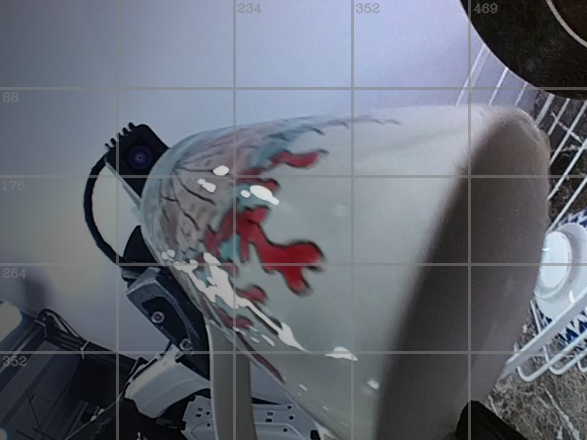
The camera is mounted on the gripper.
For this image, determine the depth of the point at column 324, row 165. 7.0 cm
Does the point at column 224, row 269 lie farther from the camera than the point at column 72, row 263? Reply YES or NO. NO
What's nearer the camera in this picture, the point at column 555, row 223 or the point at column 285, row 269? The point at column 285, row 269
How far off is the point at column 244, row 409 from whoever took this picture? 12.3 cm
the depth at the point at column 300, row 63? 48.0 cm
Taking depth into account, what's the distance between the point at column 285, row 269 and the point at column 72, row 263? 71.7 cm
